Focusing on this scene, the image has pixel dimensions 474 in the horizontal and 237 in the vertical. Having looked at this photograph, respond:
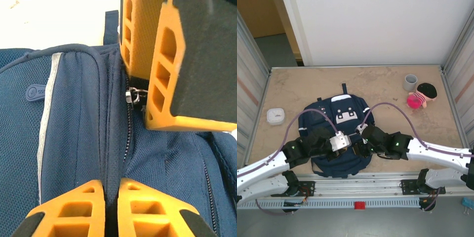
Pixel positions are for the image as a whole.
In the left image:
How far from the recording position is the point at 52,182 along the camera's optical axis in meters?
0.109

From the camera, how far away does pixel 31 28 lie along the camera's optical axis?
1.190ft

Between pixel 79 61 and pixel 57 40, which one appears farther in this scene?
pixel 57 40

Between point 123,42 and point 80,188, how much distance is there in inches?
3.20

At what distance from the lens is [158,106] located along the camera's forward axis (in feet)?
0.278

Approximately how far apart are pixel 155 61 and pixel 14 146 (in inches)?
4.60

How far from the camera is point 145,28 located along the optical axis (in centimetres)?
9.2

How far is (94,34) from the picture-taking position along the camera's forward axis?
1.096 feet

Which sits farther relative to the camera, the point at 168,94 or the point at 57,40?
the point at 57,40

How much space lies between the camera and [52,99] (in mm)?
124

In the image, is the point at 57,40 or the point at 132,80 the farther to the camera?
the point at 57,40

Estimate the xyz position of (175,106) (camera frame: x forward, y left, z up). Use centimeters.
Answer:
(7.0, -2.0, 0.4)

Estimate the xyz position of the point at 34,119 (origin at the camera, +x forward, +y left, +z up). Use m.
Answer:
(0.135, 0.060, -0.001)

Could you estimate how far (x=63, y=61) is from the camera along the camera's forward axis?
0.442 feet

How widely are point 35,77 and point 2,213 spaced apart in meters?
0.101

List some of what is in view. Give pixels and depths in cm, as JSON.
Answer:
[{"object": "slider", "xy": [135, 94], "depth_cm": 10.5}]

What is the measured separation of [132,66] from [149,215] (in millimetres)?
72

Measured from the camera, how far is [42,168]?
0.114 meters
